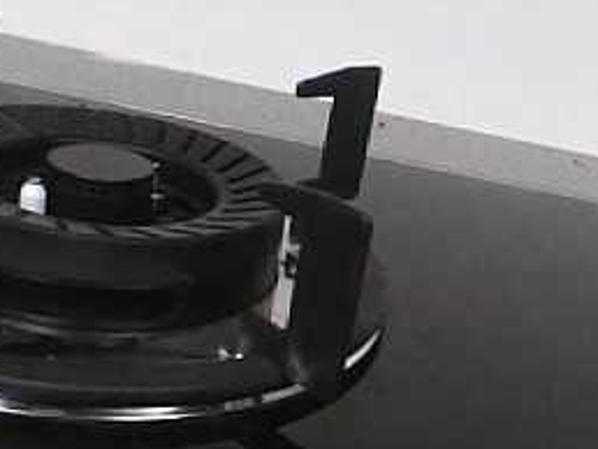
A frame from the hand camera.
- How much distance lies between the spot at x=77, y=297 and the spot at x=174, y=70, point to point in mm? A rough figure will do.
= 322
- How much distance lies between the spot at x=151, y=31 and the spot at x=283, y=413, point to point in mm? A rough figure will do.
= 345
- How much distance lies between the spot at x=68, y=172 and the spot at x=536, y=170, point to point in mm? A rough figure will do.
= 295
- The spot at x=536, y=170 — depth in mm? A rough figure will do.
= 556
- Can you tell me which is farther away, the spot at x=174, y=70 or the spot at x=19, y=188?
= spot at x=174, y=70
